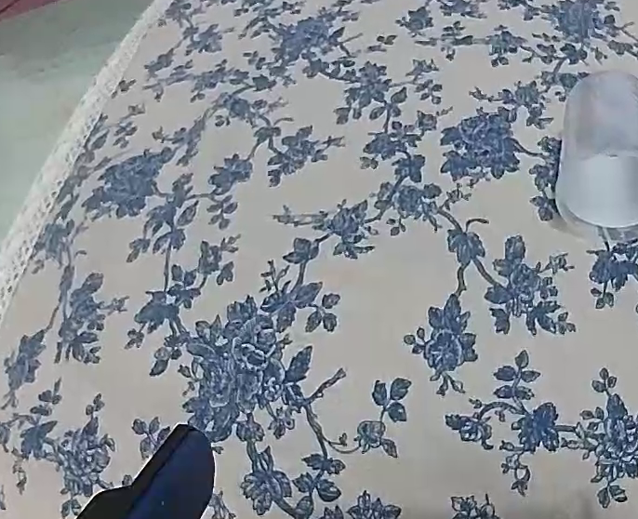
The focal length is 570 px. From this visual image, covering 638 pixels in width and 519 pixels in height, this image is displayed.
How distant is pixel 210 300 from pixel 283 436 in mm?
88

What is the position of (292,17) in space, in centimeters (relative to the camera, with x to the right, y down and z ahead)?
(-3.2, -22.1, 49.4)

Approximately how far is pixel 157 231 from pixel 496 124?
21.8 cm

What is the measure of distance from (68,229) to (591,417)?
12.87 inches

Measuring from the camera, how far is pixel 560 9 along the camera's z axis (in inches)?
17.08

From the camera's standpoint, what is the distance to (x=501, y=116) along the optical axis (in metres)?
0.345

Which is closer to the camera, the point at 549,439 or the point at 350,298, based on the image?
the point at 549,439

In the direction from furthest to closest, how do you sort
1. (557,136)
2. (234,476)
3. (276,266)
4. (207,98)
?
(207,98), (557,136), (276,266), (234,476)

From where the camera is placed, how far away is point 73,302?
313mm

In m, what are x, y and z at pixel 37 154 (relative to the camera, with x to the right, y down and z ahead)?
(-0.243, -0.086, 0.440)

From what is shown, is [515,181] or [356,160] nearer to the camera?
[515,181]

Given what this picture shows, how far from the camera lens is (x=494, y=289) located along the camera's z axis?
10.22 inches

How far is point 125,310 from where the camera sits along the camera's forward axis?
300mm

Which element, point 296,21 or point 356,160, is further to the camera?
point 296,21

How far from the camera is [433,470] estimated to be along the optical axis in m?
0.211

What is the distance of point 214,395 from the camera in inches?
10.05

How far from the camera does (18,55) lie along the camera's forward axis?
0.625 metres

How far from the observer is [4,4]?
1.236 m

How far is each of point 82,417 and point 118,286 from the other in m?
0.080

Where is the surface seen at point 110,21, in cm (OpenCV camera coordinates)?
(-25.8, -27.2, 60.3)

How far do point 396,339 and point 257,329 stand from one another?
0.224ft

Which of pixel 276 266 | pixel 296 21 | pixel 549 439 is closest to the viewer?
pixel 549 439

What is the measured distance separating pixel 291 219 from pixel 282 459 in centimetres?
13.8
